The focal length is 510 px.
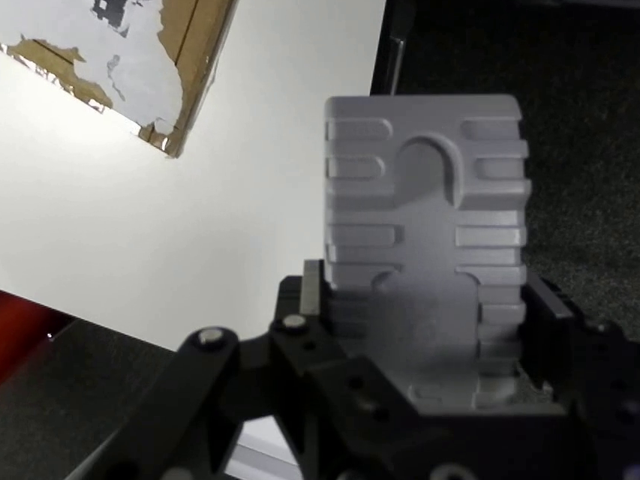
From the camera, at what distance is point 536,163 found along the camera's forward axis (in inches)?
40.94

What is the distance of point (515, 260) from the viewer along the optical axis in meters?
0.141

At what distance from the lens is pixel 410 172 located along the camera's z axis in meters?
0.141

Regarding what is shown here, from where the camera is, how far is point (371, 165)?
0.457 feet

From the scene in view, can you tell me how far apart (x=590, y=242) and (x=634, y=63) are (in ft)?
1.144

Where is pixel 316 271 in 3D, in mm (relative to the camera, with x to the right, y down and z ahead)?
(-1, 10, 161)

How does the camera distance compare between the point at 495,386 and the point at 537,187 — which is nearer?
the point at 495,386

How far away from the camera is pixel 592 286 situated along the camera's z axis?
108.2 cm

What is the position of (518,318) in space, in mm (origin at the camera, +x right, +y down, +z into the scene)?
(54, 21, 141)

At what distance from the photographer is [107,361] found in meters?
1.732

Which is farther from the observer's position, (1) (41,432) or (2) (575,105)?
(1) (41,432)

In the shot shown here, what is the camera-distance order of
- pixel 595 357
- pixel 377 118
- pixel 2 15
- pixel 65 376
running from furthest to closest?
pixel 65 376 > pixel 2 15 > pixel 377 118 > pixel 595 357

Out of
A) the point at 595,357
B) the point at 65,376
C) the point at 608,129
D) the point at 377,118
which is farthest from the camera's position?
the point at 65,376

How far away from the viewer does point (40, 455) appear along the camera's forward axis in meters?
2.037

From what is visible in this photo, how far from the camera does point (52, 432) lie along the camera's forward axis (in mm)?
1965

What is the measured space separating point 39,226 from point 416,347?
0.491 m

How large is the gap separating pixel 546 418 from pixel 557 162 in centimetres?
104.6

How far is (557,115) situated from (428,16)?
0.321 m

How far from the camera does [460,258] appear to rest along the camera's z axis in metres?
0.142

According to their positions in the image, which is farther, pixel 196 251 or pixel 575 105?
pixel 575 105

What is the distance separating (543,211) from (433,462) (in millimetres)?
1089

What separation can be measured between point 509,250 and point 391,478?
84 millimetres

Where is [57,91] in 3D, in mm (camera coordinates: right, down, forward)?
(-239, -136, 462)
